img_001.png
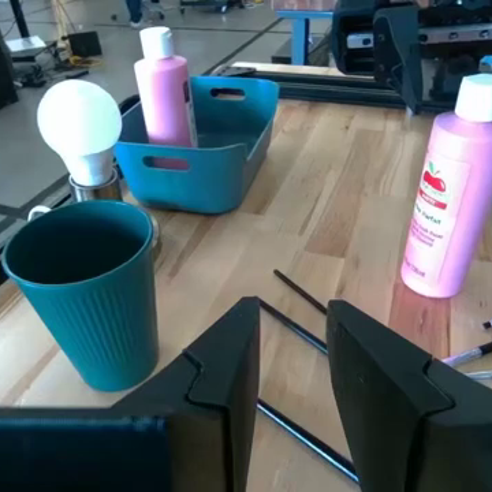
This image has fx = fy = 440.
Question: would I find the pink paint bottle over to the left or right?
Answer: right

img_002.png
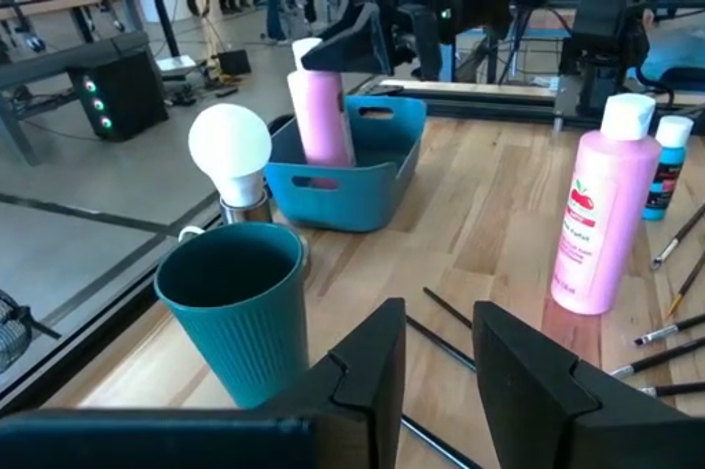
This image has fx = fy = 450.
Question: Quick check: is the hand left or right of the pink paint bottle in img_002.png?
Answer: left

